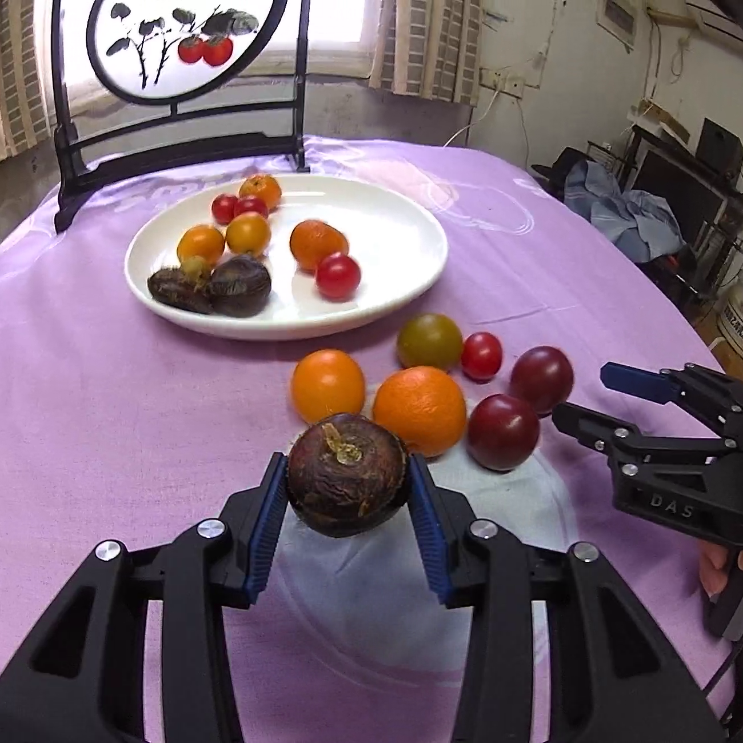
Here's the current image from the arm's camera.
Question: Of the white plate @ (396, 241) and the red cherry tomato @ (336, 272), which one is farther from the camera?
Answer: The white plate lies farther out.

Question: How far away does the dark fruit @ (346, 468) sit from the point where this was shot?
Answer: It's 10.3 cm away.

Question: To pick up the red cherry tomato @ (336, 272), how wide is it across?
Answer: roughly 3.1 cm

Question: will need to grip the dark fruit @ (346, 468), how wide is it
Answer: Around 3.7 cm, I'd say.

